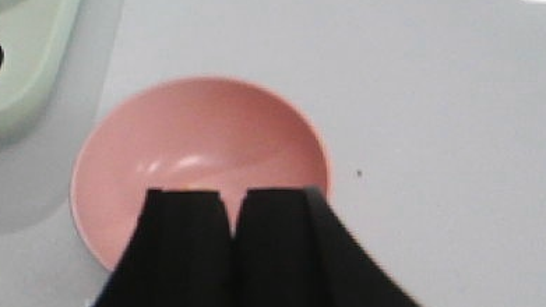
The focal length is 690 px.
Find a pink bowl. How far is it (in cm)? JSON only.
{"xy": [222, 134], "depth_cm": 41.0}
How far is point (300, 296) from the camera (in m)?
0.089
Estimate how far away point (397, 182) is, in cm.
41.6
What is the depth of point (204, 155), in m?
0.412
